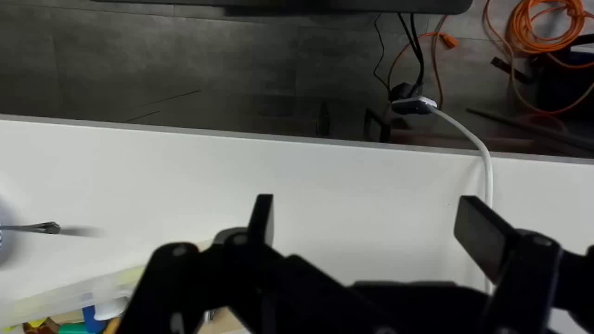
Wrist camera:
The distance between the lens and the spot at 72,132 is 49.9cm.
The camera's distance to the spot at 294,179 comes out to 50.7cm.
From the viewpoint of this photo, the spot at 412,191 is 50.5cm away.
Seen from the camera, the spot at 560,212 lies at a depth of 50.3cm.
